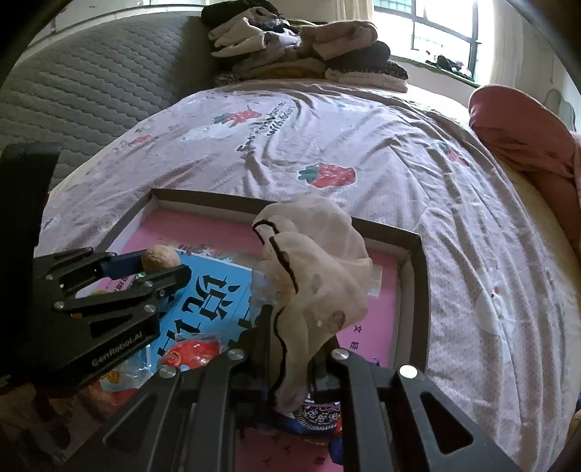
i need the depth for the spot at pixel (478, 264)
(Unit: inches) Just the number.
6.6

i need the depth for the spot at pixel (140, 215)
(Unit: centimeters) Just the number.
22.7

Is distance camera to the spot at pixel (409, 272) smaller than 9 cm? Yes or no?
no

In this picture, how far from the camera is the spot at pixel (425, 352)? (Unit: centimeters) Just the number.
10.5

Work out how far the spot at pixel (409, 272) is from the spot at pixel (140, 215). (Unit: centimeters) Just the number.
29.3

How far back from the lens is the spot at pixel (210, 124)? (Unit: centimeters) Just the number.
40.4

